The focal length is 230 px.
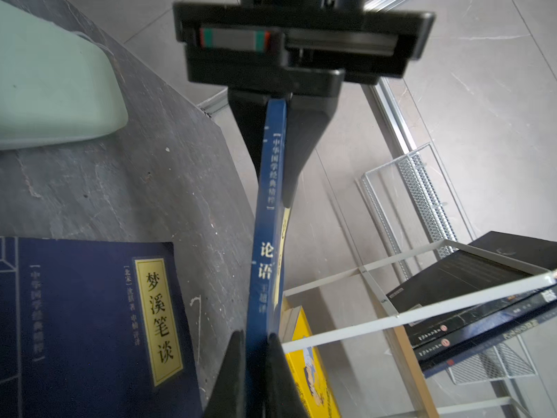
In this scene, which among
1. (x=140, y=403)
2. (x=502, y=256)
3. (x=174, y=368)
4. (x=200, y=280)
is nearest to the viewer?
(x=140, y=403)

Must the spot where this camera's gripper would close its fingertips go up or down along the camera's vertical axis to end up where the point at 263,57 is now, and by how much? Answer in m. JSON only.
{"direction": "up", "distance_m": 0.109}

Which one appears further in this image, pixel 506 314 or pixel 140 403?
pixel 506 314

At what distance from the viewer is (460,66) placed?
1.968 ft

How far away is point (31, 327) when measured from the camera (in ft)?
0.353

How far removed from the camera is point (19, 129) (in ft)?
0.374

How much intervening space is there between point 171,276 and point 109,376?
88 millimetres

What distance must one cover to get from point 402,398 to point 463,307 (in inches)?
19.38

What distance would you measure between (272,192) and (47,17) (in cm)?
30.1

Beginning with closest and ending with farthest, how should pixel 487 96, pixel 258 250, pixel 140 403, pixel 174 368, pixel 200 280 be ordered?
pixel 258 250 < pixel 140 403 < pixel 174 368 < pixel 200 280 < pixel 487 96

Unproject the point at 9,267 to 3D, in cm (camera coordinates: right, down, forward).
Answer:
(-13.8, 2.8, 10.7)

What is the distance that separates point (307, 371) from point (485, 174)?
22.70 inches

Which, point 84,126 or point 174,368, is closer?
point 84,126

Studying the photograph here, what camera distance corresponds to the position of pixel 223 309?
1.043 ft

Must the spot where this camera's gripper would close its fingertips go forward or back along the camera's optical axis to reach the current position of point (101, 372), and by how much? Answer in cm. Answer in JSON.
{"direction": "forward", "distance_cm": 3.7}

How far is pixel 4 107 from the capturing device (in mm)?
107

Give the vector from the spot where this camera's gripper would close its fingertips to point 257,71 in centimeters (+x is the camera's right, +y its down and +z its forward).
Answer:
(0.1, -10.5, 0.5)

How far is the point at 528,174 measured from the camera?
0.579 metres

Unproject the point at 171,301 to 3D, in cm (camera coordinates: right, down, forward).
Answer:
(-9.8, 7.9, 20.5)

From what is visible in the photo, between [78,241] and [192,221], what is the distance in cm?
17.9

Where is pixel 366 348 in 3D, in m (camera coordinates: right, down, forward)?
(0.222, 0.337, 0.628)

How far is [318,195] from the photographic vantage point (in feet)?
2.119

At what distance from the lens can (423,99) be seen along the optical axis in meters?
0.611

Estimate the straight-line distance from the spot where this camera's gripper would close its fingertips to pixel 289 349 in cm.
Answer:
24.3

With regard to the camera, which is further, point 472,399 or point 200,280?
point 472,399

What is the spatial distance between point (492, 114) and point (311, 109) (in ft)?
2.280

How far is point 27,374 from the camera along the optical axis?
10.1 centimetres
